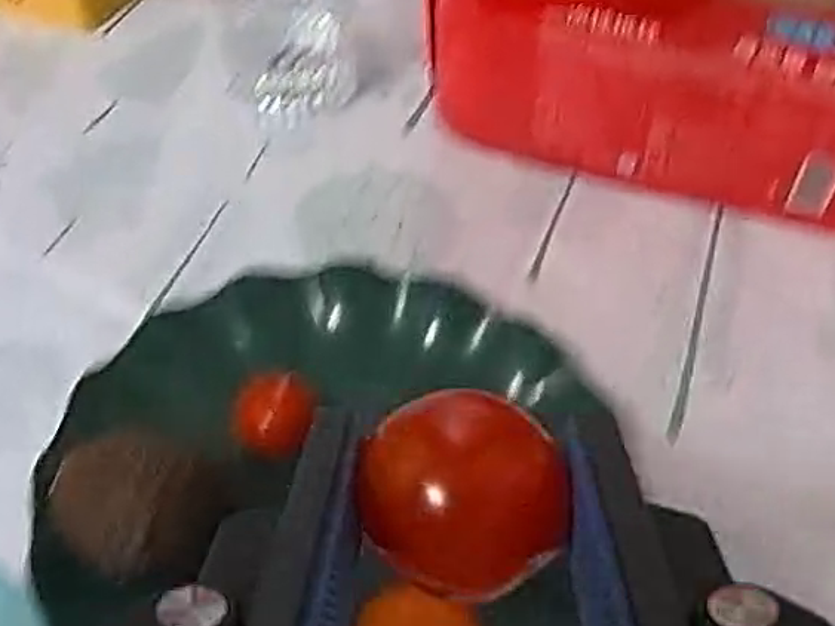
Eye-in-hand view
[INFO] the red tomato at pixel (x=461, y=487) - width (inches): 1
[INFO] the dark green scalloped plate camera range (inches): 16
